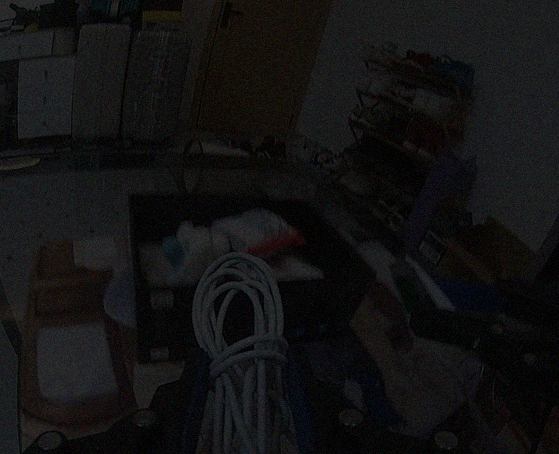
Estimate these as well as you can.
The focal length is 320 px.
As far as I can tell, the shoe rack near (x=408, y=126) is 5 feet from the camera.
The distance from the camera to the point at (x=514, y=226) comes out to 4 feet.
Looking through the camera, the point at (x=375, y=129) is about 6 feet away.
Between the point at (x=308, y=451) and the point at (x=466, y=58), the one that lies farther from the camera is the point at (x=466, y=58).
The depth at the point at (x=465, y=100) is 5 feet.
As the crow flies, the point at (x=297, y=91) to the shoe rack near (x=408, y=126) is 4 feet.
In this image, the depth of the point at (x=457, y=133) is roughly 5 feet.
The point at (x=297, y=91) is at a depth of 9 feet.
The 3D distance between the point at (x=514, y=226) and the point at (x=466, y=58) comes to 3 feet.
